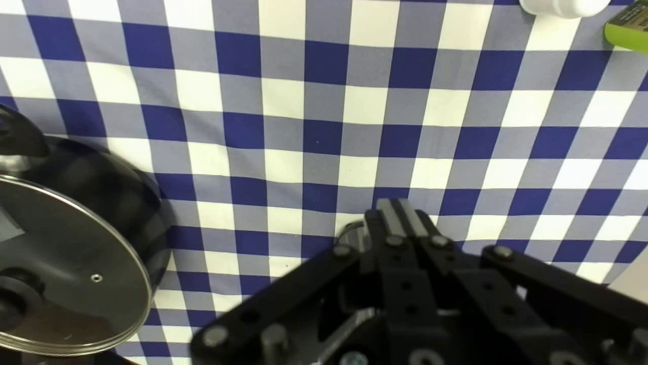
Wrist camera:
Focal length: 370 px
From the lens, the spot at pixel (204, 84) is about 38.6 cm away.
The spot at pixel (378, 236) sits 14.1 cm from the camera.
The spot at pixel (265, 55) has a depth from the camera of 37.0 cm.
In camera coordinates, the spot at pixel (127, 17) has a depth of 35.2 cm.
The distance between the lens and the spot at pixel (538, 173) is 44.2 cm.
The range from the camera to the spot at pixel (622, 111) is 40.4 cm.
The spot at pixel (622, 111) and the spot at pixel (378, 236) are 41.3 cm apart.
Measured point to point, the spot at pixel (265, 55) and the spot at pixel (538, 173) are 34.2 cm apart.
